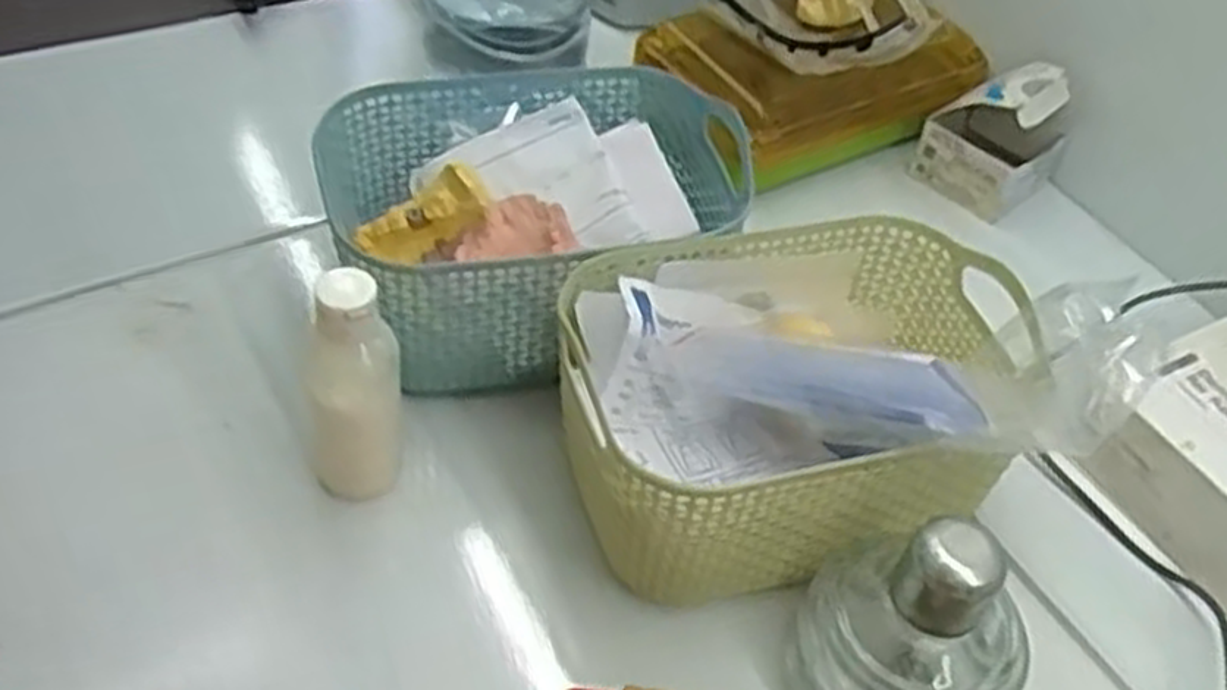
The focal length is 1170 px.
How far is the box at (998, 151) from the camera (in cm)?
60.5
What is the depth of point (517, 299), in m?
0.471
